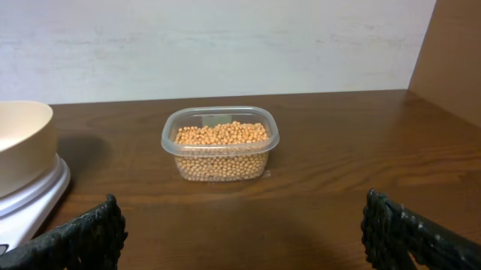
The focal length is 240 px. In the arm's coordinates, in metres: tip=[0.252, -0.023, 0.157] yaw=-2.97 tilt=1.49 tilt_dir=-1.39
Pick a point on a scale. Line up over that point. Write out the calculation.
Scale: at (27, 205)
Spot straight below the gripper: below the picture
Gap right in the picture ~ -0.249 m
Gap up in the picture ~ 0.138 m
Picture right, in the arm's axes = (cos(yaw), sin(yaw)) = (cos(-2.97), sin(-2.97)) = (-0.985, -0.171)
Picture up, in the arm's axes = (-sin(yaw), cos(yaw)) = (0.171, -0.985)
Move = gap right * picture right + gap up * picture up = -0.249 * (-0.985, -0.171) + 0.138 * (0.171, -0.985) = (0.269, -0.093) m
New position = tip + move = (0.252, -0.023) + (0.269, -0.093) = (0.521, -0.116) m
Distance to move = sqrt(0.269**2 + (-0.093)**2) = 0.285 m
Lined up already (within 0.02 m)? 0.285 >= 0.02, so no
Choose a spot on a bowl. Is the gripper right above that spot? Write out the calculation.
Bowl: at (22, 115)
Spot straight below the gripper: below the picture
Gap right in the picture ~ -0.305 m
Gap up in the picture ~ 0.239 m
Picture right, in the arm's axes = (cos(yaw), sin(yaw)) = (cos(-2.97), sin(-2.97)) = (-0.985, -0.171)
Picture up, in the arm's axes = (-sin(yaw), cos(yaw)) = (0.171, -0.985)
Move = gap right * picture right + gap up * picture up = -0.305 * (-0.985, -0.171) + 0.239 * (0.171, -0.985) = (0.341, -0.183) m
New position = tip + move = (0.252, -0.023) + (0.341, -0.183) = (0.593, -0.206) m
Distance to move = sqrt(0.341**2 + (-0.183)**2) = 0.387 m
Lined up (within 0.02 m)? 0.387 >= 0.02, so no
